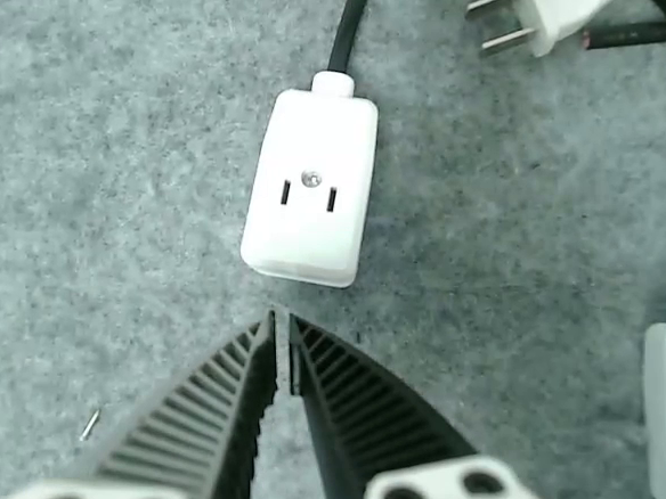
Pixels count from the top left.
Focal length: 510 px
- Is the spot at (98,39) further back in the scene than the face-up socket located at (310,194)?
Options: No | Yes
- Yes
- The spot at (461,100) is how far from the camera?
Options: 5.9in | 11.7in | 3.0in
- 5.9in
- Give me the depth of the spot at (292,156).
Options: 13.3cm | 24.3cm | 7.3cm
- 13.3cm
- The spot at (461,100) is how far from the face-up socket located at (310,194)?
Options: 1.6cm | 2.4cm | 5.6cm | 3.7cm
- 5.6cm
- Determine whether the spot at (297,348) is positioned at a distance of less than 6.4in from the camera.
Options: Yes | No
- Yes
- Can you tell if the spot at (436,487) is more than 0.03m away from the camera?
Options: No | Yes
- Yes
